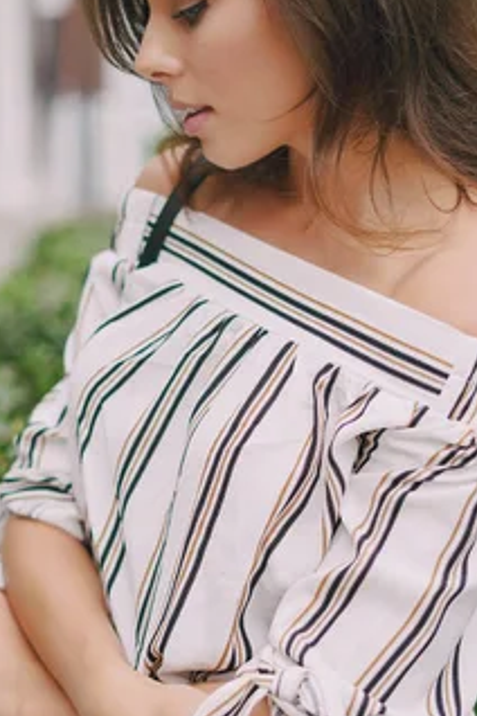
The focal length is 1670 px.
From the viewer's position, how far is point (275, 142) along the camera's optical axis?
1586 millimetres

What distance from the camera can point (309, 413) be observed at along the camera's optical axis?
151 cm

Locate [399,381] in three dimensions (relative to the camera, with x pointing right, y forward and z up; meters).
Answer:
(0.14, 1.47, -0.02)

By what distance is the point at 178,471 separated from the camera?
5.22 ft

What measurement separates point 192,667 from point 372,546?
0.83 ft

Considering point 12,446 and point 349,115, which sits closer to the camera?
point 349,115

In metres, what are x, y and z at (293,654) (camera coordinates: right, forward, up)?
(0.05, 1.42, -0.25)

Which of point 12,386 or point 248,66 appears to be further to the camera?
point 12,386

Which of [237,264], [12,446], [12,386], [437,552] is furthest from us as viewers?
[12,386]

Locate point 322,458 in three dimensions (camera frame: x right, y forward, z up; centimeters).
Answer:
(8, 150, -9)

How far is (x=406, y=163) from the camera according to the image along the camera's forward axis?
1.58 meters

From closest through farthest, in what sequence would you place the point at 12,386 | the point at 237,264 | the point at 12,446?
the point at 237,264 → the point at 12,446 → the point at 12,386

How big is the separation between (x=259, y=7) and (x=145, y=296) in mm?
387

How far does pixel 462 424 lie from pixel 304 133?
1.14ft

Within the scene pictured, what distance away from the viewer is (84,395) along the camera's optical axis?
1729 mm

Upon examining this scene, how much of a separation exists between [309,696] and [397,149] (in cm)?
52

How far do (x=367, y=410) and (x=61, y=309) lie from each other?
3.17 meters

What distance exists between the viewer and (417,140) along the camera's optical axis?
1544 mm

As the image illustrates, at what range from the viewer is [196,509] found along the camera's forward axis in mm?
1541

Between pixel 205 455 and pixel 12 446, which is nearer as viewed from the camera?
pixel 205 455

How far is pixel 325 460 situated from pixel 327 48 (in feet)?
1.21

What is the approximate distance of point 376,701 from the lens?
4.61 ft

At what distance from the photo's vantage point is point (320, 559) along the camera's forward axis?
4.94 ft
